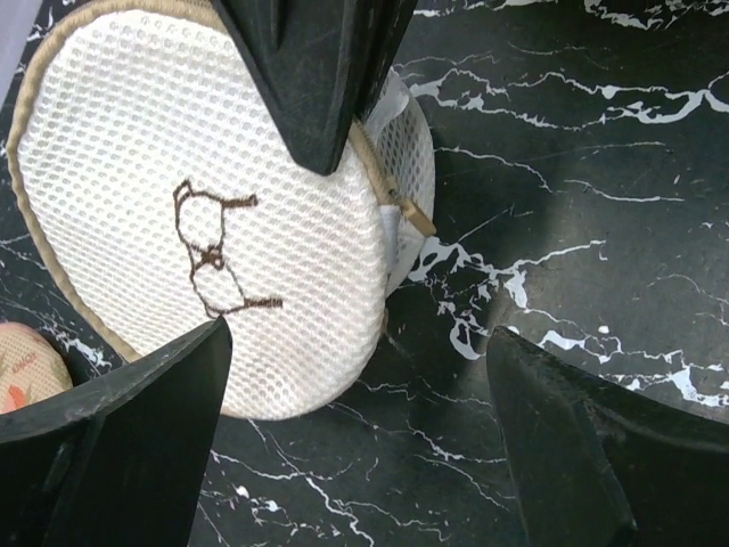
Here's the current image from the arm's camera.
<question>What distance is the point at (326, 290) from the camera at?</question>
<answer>Roughly 15.5 cm from the viewpoint.</answer>
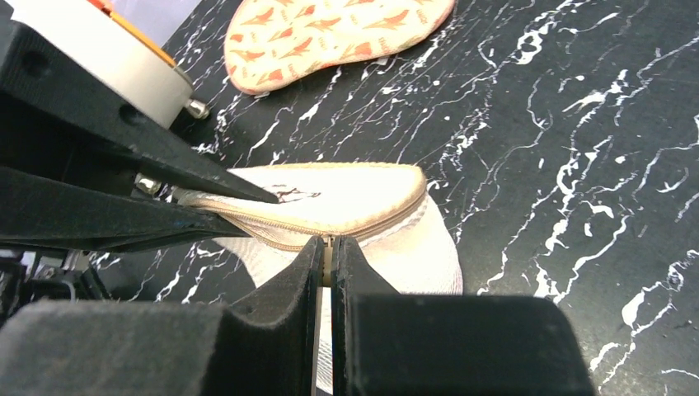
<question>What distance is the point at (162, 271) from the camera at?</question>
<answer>Roughly 44.2 cm from the viewpoint.</answer>
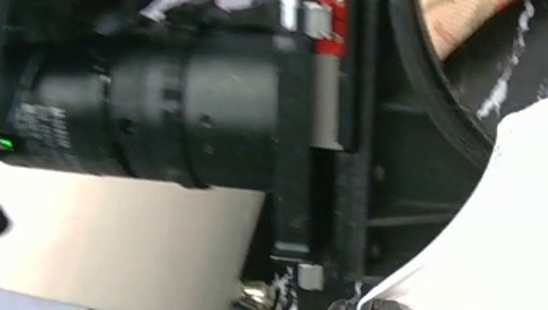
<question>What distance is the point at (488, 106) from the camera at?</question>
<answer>Roughly 43.9 cm from the viewpoint.</answer>
